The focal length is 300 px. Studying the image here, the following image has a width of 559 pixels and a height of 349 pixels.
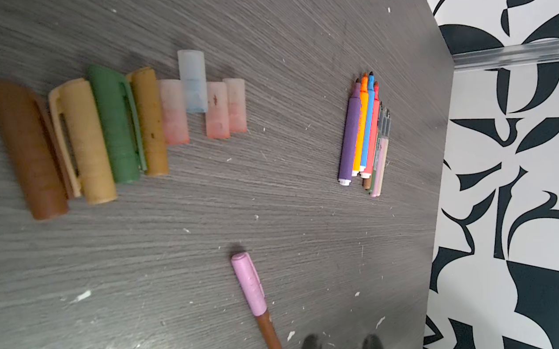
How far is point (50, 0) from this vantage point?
170 mm

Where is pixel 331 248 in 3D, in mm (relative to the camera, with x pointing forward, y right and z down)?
(351, 65, 84)

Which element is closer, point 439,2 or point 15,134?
point 15,134

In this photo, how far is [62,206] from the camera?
0.550ft

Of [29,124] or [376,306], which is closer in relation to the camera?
[29,124]

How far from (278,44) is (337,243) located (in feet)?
0.721

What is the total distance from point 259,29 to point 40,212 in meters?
0.186

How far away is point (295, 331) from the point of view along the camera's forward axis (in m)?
0.313

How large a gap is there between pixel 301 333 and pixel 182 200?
0.199 meters

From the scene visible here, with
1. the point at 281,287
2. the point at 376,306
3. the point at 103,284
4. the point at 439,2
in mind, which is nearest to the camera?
the point at 103,284

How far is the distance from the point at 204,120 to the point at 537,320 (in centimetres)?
78.2

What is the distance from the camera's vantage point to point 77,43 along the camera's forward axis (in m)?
0.177

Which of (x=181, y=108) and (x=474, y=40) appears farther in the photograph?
(x=474, y=40)

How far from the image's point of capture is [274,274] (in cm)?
28.5

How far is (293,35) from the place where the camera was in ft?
0.936

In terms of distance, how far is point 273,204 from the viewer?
0.279 meters

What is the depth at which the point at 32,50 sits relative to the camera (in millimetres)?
167

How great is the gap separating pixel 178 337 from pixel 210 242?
0.211ft

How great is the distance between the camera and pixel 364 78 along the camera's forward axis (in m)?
0.366

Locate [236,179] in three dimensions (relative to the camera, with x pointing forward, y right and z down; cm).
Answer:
(25.0, -3.1, 0.4)

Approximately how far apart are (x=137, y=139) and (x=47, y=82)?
1.69 inches

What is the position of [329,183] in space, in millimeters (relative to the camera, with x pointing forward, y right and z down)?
(341, 61, 10)

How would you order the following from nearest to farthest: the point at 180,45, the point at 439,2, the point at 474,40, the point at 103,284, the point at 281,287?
1. the point at 103,284
2. the point at 180,45
3. the point at 281,287
4. the point at 439,2
5. the point at 474,40
